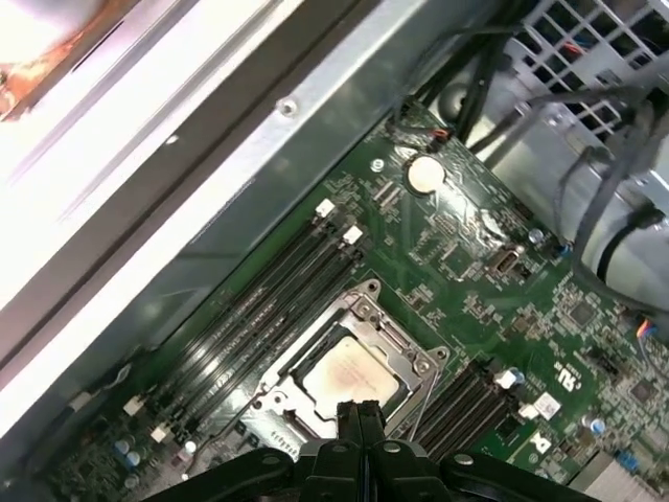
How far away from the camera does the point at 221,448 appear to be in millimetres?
236

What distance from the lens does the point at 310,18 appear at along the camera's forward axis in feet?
0.284

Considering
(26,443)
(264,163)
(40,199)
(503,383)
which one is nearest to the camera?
(264,163)

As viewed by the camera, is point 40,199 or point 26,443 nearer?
point 26,443

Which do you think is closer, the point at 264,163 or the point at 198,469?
the point at 264,163

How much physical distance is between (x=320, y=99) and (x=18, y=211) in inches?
9.95

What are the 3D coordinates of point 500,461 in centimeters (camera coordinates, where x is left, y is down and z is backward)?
(-4.3, 5.3, -10.6)

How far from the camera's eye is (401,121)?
0.778 feet

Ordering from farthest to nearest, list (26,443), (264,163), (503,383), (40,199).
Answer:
(40,199) → (503,383) → (26,443) → (264,163)

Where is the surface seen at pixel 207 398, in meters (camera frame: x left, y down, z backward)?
(0.071, 0.082, -0.235)

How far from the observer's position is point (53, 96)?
10.03 inches

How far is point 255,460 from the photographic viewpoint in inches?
3.96

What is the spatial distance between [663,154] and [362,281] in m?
0.147

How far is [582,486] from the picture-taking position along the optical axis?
0.762 feet

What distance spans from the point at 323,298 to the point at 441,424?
0.321 ft

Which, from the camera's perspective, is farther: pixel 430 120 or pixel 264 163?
pixel 430 120

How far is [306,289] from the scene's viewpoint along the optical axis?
0.235 metres

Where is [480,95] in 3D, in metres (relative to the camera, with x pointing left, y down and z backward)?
(-0.089, -0.096, -0.247)

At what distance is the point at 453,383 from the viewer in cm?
23.7

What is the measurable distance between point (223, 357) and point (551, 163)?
0.229m

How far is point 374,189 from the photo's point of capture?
23.9 centimetres

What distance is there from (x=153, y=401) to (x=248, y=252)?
9.7 cm

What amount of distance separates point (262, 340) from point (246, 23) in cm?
19.5
